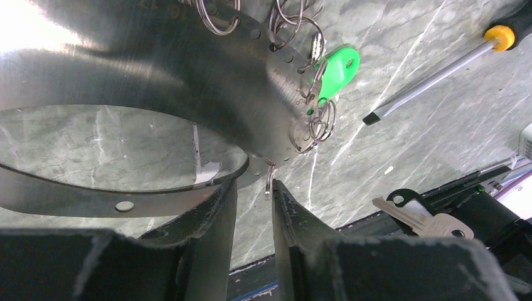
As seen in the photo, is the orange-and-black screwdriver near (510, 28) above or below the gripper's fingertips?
above

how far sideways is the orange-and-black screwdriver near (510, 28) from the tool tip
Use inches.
6 right

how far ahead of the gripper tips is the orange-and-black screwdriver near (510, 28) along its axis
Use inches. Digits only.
3

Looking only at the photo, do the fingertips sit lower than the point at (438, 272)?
no

